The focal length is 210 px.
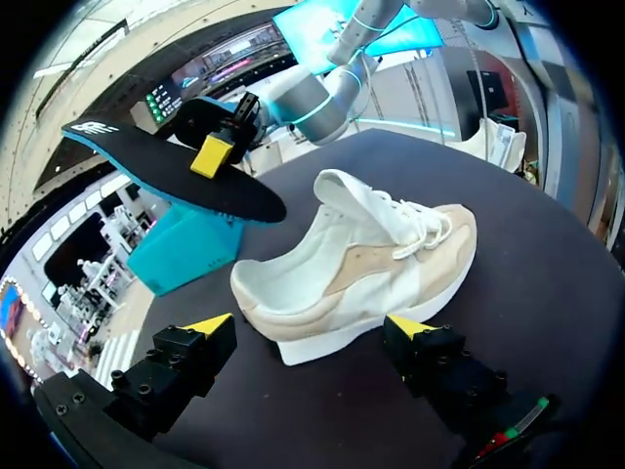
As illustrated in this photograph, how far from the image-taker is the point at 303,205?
503mm

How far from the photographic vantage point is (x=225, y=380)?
0.210 m

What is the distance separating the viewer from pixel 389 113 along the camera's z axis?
3836 mm

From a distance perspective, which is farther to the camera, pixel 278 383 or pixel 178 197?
pixel 278 383

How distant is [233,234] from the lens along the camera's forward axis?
1.540ft

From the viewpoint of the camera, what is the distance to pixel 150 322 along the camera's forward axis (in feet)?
1.229

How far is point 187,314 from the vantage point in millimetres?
349

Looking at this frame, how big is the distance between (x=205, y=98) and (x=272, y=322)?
0.270m

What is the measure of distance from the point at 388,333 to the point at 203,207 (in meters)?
0.134

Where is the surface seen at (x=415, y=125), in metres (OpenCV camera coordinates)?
(2.080, -2.251, 3.255)

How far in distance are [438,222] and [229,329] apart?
0.190m

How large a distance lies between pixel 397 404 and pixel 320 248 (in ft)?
0.589

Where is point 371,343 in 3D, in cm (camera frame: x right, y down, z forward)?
(6.4, 11.0, 19.2)

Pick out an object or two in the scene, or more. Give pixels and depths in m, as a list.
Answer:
- insole [172,166]: 0.125 m
- shoe [361,274]: 0.152 m

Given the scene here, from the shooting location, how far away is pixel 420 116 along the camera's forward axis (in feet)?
9.710

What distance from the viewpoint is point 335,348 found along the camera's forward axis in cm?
18.8

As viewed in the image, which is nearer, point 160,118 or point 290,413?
point 290,413

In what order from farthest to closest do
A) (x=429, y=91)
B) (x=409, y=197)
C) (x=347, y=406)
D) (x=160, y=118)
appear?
(x=160, y=118) → (x=429, y=91) → (x=409, y=197) → (x=347, y=406)
